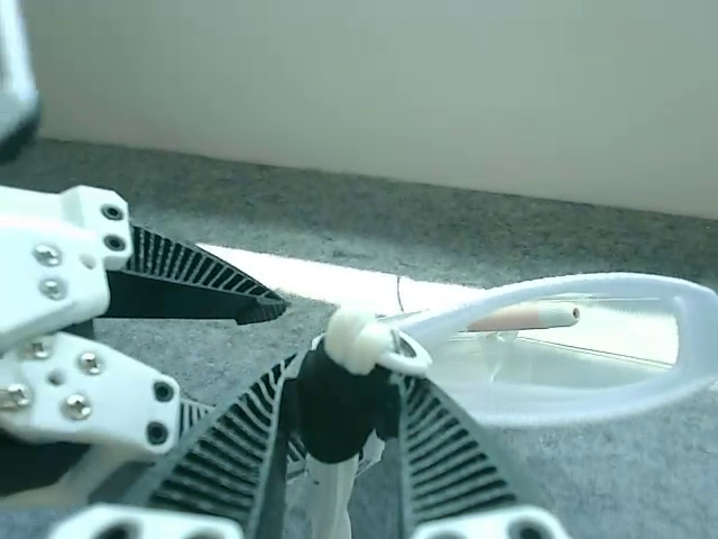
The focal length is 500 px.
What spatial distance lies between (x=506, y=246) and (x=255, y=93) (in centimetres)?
29.3

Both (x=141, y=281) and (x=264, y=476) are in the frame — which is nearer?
(x=264, y=476)

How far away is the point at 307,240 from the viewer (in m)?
0.448

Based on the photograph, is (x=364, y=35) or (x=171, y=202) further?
(x=171, y=202)

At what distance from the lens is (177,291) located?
16.5 centimetres

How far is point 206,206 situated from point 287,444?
423 millimetres

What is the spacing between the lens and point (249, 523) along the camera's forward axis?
7.8 cm

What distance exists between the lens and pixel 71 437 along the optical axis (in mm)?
106

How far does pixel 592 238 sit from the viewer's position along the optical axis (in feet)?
1.458

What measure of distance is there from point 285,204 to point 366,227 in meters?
0.088

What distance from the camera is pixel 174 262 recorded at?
0.556 feet

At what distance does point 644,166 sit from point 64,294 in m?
0.473

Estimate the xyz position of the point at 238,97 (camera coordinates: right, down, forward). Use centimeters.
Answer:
(-13.7, -17.7, 52.0)

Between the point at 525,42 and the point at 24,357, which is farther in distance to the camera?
the point at 525,42

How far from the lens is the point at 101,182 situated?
1.733 feet

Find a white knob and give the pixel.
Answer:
[356, 338]

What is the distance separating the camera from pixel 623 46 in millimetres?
400

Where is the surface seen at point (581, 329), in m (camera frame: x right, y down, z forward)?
(0.149, 0.042, 0.360)

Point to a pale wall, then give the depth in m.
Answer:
(393, 79), 0.466 m

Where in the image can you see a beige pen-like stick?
[524, 318]
